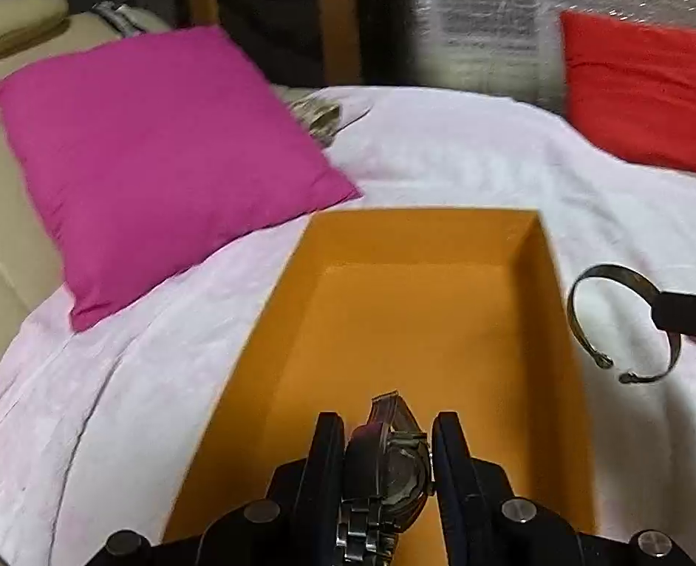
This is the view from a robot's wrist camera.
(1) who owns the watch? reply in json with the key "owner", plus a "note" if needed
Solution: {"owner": null, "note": "can't tell who owns the watch from a photo"}
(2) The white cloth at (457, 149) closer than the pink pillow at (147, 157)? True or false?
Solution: False
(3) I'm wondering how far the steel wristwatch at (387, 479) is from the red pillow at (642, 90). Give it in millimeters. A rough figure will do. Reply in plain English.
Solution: The distance separating the red pillow at (642, 90) and the steel wristwatch at (387, 479) is roughly 981mm.
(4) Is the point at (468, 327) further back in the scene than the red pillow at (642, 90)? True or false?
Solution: False
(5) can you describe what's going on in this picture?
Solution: a black gripper is holding a metal-banded watch over an open orange box that sits on a pale cloth. a bright pink pillow lies to the left and a red one is at the top right. an open metal bangle-like ring is off to the right of the box, held by something black.
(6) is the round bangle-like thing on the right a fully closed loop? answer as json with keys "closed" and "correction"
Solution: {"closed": false, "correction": "it isn't a closed loop, there's a gap at the bottom between two rounded ends"}
